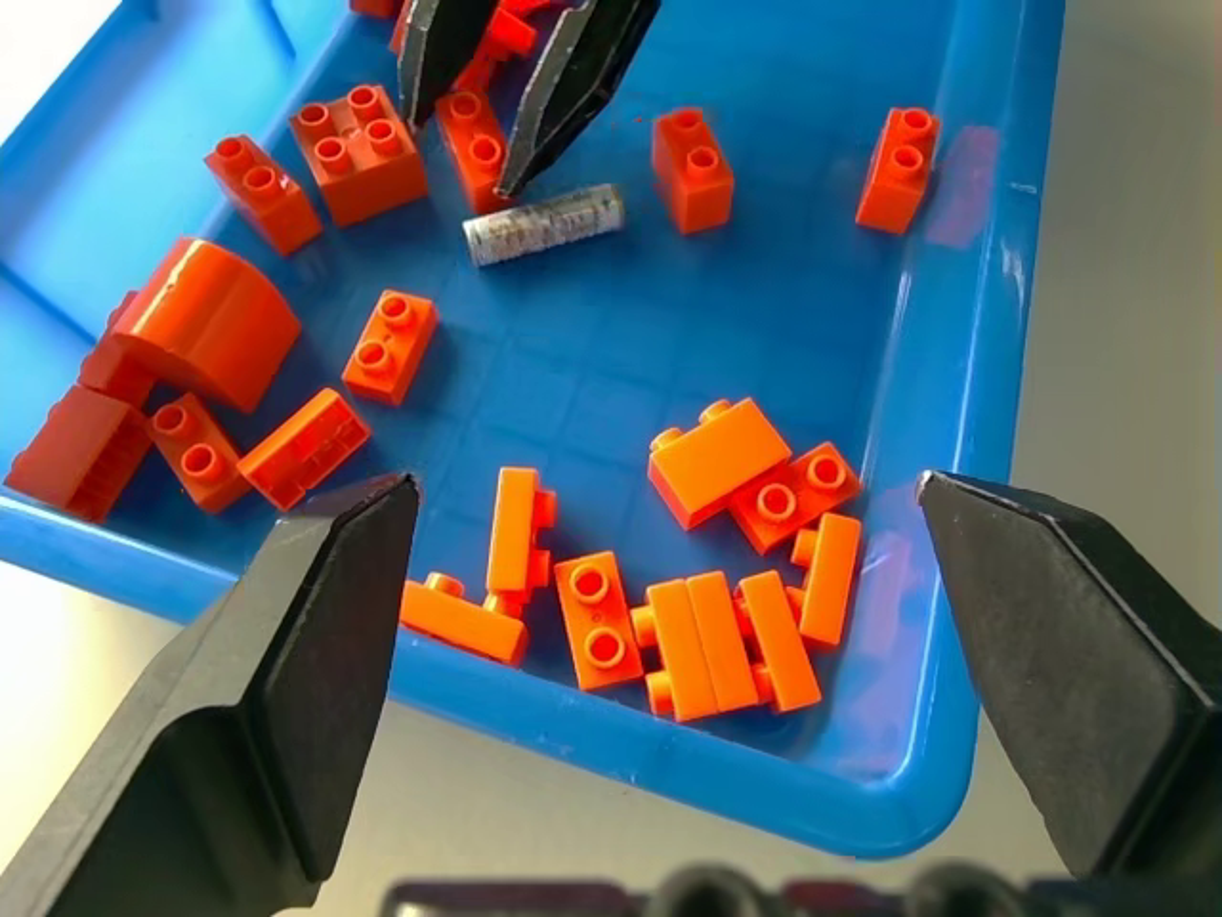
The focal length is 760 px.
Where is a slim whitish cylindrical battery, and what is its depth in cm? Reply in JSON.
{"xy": [592, 211], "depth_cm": 20.9}
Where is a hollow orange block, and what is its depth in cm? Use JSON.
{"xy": [697, 467], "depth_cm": 17.4}
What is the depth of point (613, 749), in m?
0.117
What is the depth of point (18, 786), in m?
0.161
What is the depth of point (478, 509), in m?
0.185
